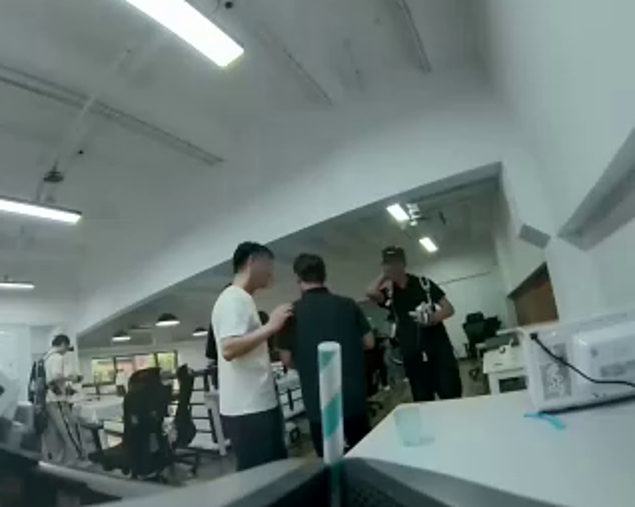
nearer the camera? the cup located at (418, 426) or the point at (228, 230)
the cup located at (418, 426)
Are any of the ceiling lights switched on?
Yes, several are lit.
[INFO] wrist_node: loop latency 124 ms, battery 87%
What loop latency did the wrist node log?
124 ms
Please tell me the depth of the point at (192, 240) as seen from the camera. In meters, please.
3.67 m
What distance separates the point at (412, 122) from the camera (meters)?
2.43 m
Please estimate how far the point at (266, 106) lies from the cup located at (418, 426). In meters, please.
3.17 m
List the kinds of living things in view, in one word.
People
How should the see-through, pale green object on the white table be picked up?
Grip it gently by its sides so that it isn't crushed or tipped over.
